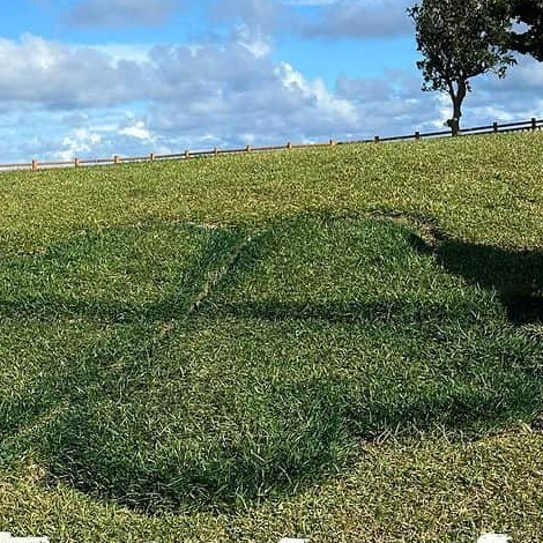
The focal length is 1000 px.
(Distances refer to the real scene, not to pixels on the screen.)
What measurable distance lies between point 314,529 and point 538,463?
1.04 meters

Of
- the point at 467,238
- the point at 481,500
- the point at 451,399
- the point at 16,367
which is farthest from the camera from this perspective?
the point at 467,238

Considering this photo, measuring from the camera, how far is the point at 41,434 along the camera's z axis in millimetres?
5206

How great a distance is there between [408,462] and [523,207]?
4222mm

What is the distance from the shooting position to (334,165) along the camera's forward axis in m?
10.8

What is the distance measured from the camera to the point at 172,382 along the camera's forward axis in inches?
215

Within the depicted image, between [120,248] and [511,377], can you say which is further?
[120,248]

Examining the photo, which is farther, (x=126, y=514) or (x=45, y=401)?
(x=45, y=401)

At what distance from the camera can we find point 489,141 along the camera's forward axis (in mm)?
12321

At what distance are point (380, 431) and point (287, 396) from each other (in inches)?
21.5

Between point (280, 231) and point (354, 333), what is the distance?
2.18 m

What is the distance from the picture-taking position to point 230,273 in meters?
7.42

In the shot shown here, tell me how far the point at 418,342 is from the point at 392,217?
2.52m

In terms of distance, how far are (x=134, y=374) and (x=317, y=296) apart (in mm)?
1423

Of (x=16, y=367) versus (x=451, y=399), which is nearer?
(x=451, y=399)

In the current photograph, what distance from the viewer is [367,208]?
8488 millimetres

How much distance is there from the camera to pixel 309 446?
4.55m

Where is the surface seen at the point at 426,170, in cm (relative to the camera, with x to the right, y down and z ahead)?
(154, -100, 982)

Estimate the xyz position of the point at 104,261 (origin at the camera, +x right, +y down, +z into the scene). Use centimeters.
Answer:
(-126, -9, 787)

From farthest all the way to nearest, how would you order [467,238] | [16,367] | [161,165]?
[161,165], [467,238], [16,367]

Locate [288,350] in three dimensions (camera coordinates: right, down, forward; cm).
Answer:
(10, 44, 578)

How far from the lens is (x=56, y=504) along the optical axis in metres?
4.56

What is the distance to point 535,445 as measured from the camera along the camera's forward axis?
14.8 feet
